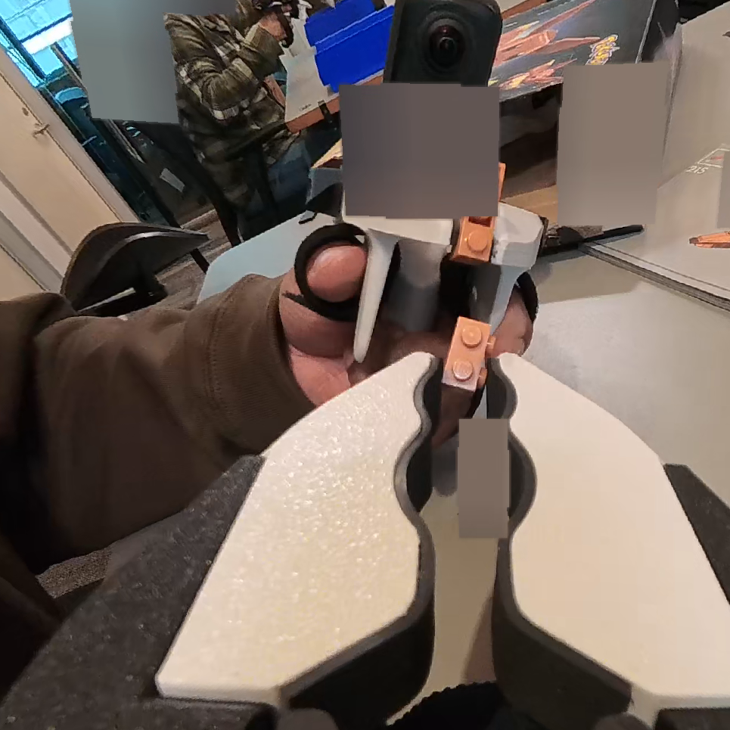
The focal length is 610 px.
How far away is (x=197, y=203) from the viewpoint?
520.5 cm

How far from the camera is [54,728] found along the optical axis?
0.06 metres

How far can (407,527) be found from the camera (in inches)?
3.23

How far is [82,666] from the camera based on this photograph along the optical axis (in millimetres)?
69

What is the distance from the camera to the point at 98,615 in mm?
75

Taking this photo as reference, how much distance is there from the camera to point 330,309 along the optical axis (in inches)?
8.98

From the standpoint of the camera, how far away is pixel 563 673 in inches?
2.49
